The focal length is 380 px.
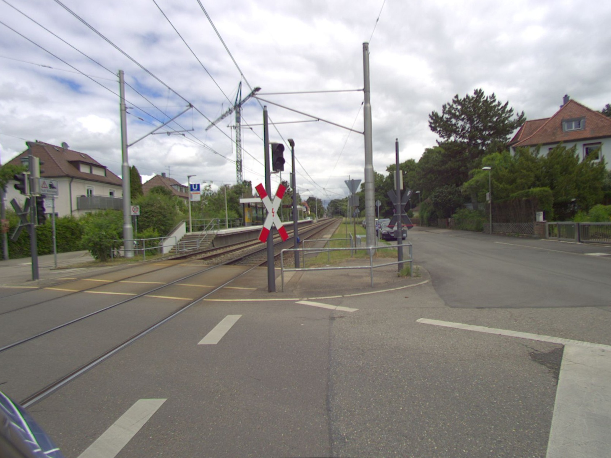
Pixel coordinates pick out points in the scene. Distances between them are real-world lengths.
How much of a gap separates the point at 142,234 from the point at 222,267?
12.6m

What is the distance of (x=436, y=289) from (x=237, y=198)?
3538 centimetres

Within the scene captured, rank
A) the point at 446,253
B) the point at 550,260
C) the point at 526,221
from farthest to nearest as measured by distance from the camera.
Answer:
the point at 526,221
the point at 446,253
the point at 550,260

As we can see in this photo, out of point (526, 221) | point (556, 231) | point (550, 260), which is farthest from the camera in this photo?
point (526, 221)

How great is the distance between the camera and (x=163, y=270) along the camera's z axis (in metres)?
13.3

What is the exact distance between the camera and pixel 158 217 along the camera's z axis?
24.0 metres

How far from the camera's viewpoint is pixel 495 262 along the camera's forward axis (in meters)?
13.5

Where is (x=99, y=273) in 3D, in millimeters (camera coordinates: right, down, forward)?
(-7164, 1500, 13657)

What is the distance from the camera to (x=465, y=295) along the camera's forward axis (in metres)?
7.51

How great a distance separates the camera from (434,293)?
7.85 metres

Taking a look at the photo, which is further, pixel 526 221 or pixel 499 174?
pixel 499 174

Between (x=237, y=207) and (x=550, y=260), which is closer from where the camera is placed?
(x=550, y=260)

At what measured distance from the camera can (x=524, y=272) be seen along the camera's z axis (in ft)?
34.6

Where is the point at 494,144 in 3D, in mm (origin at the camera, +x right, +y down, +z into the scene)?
(18198, -7907, 35843)

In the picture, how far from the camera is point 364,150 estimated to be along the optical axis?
17.1 meters

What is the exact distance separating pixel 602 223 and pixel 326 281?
1932cm

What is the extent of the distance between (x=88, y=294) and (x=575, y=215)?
3064cm

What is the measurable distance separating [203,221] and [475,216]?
2517 cm

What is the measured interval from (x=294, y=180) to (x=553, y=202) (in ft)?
56.8

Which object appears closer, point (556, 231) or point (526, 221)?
point (556, 231)

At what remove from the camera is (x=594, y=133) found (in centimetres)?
3066

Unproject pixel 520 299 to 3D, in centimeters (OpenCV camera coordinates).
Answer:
(400, 127, 691)

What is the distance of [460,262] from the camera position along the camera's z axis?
46.6ft
